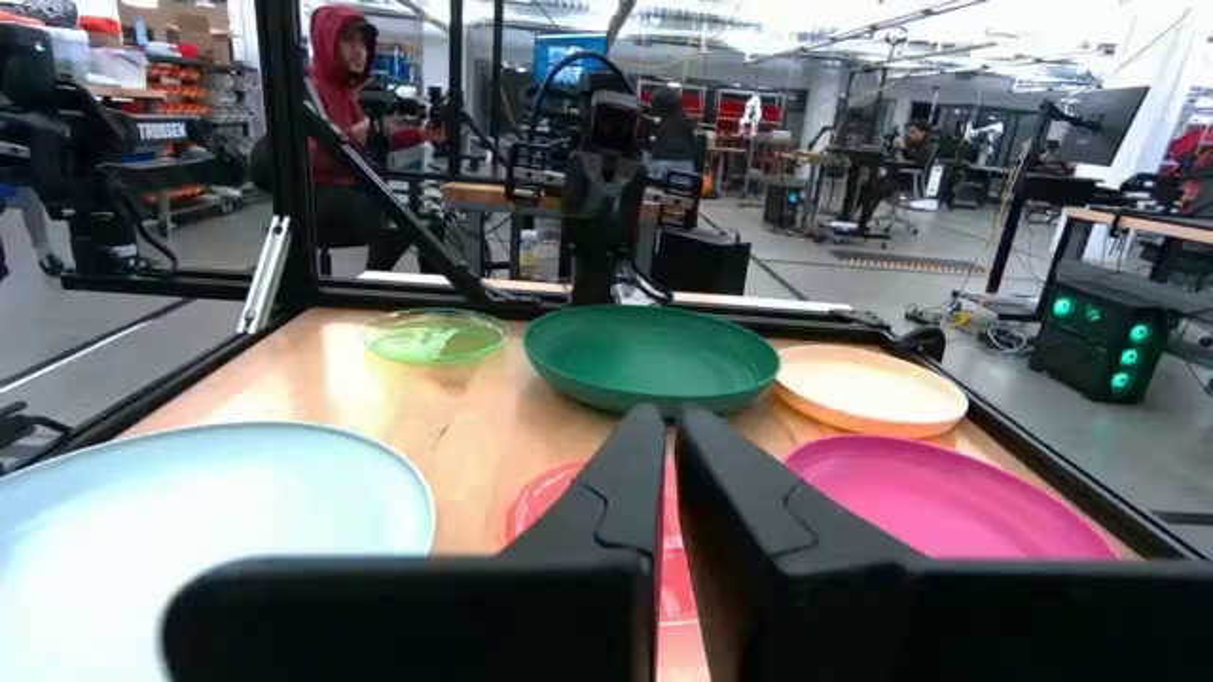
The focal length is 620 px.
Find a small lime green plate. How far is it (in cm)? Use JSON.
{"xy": [431, 338], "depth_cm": 66.2}
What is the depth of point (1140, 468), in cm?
218.0
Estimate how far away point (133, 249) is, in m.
0.76
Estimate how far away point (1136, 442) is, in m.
2.39
